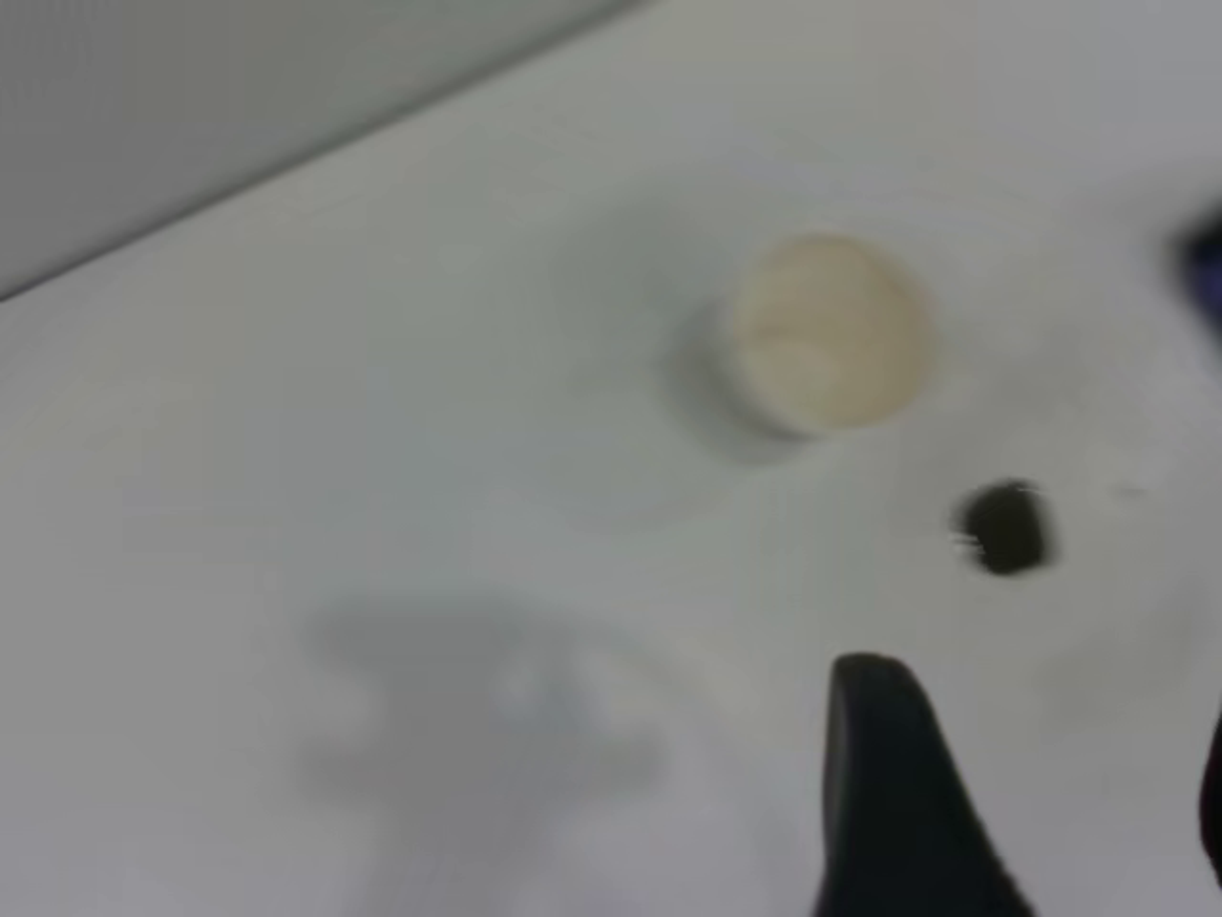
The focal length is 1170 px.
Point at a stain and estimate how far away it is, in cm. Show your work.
Pixel: (1001, 528)
Endpoints: (990, 486), (1019, 573)
Span in pixels = sqrt((1019 - 990)**2 + (573 - 486)**2) = 92 px
True span ~ 4.6 cm
Distance from the camera = focal length * true span / span in pixels = 1170 * 4.6 / 92 = 58.5 cm
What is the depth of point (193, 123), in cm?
54.7
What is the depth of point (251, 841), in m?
0.557
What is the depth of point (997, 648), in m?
0.590
